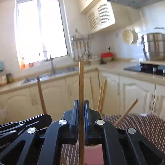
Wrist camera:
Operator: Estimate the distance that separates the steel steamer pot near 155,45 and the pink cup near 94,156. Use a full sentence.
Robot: Between the steel steamer pot near 155,45 and the pink cup near 94,156, the distance is 88.4 centimetres.
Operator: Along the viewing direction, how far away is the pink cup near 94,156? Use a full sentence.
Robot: In camera coordinates, the pink cup near 94,156 has a depth of 19.2 centimetres.
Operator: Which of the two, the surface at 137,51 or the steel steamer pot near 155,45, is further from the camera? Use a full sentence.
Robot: Of the pair the surface at 137,51 and the steel steamer pot near 155,45, the one farther out is the surface at 137,51.
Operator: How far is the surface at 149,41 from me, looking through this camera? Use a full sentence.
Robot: The surface at 149,41 is at a depth of 67.3 centimetres.
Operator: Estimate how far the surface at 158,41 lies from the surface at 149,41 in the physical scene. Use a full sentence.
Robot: The 3D distance between the surface at 149,41 and the surface at 158,41 comes to 9.4 centimetres.
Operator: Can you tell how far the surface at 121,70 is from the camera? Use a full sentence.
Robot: The distance from the camera to the surface at 121,70 is 90.3 centimetres.
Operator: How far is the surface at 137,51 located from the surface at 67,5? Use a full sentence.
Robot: The distance separating the surface at 137,51 and the surface at 67,5 is roughly 146.8 centimetres.
